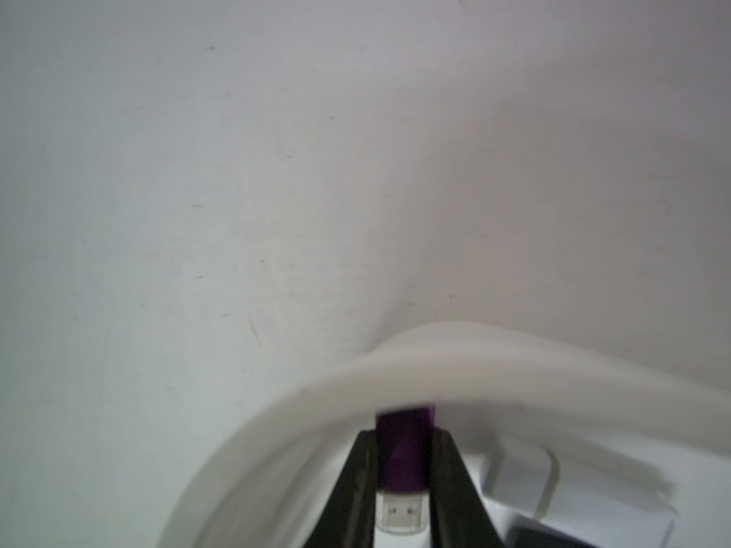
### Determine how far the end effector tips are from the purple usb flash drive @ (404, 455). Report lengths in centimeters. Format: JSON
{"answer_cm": 1.1}

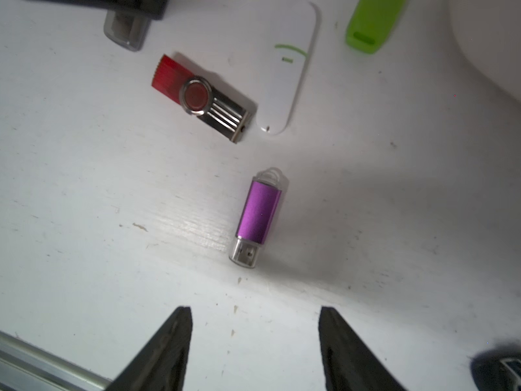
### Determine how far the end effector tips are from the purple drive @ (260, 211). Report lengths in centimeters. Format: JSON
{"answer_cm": 4.9}

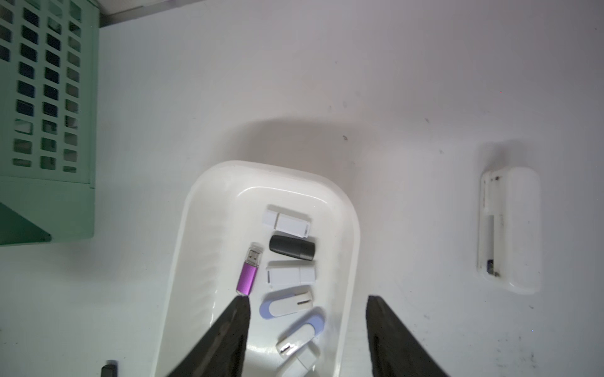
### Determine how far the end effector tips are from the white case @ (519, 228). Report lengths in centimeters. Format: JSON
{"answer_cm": 20.7}

